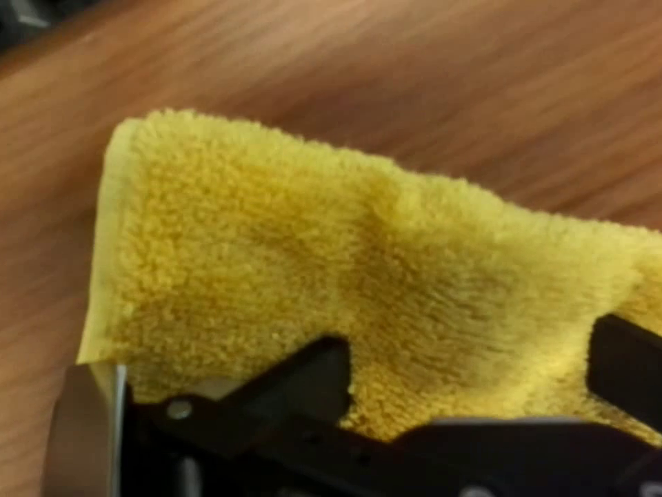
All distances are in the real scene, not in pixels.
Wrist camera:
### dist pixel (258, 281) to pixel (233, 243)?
1.2 cm

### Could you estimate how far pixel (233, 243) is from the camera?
13.0 cm

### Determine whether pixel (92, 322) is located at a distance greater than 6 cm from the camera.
Yes

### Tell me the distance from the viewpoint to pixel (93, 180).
12.8 cm

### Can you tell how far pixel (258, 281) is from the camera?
13.4 cm

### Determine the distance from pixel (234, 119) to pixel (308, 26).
2.8 cm

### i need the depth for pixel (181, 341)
13.5 cm

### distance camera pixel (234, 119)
12.7 cm

